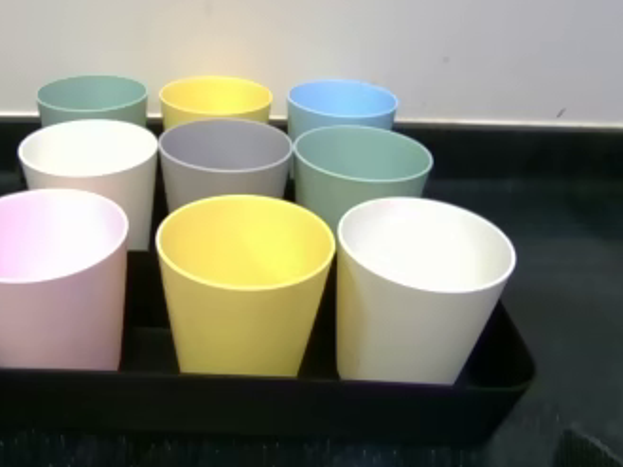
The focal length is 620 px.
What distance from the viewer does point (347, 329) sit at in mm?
276

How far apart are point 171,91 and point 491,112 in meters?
0.261

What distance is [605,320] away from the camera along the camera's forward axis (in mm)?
387

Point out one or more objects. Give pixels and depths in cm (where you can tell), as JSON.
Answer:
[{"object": "tray", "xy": [239, 401], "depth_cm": 25.9}, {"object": "cups", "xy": [243, 280]}]

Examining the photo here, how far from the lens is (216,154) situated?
373 mm

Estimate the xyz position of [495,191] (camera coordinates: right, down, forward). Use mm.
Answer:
(145, -33, 521)

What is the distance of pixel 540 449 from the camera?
0.293 m

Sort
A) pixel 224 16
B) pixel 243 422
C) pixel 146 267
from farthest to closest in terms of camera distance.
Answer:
pixel 224 16 > pixel 146 267 > pixel 243 422

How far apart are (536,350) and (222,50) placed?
0.293m

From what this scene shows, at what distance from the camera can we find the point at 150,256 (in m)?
0.313

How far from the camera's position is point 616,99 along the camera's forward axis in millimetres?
532

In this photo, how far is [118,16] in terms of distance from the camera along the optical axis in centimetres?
43.0

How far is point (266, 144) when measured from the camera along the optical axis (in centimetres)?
36.6

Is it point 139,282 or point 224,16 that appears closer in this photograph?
point 139,282

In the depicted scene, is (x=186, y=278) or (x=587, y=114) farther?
(x=587, y=114)

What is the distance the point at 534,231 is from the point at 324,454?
27.2 centimetres

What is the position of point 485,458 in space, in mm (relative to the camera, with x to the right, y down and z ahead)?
(77, 102, 284)

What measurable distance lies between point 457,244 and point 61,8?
321 mm
